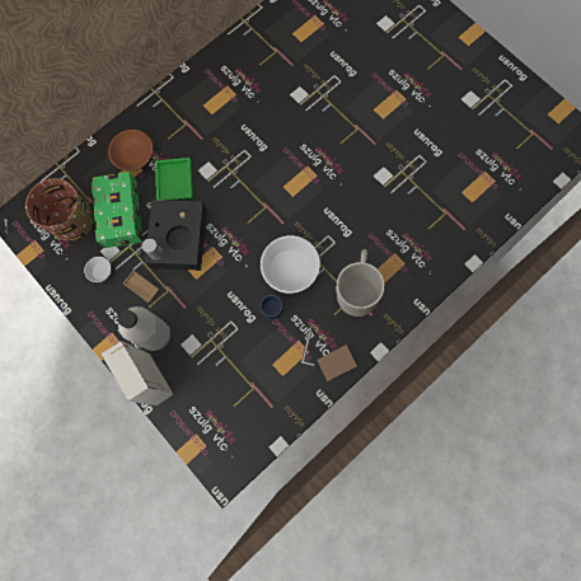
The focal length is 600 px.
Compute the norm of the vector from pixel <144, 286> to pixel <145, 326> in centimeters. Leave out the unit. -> 17.5
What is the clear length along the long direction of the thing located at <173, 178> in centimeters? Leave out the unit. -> 7.9
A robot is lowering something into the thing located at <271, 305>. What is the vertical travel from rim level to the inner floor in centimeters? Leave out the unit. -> 3.3
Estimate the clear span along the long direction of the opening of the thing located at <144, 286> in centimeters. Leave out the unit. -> 6.2
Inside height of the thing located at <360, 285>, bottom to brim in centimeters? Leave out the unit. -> 9.2
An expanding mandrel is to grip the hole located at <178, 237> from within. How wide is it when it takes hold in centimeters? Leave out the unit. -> 5.1
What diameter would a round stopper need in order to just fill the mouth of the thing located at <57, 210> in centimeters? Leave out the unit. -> 9.4
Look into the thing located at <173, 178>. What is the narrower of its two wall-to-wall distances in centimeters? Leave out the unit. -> 6.2
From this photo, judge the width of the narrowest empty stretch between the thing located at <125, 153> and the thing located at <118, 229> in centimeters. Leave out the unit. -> 1.4
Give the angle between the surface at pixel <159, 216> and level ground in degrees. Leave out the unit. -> 1
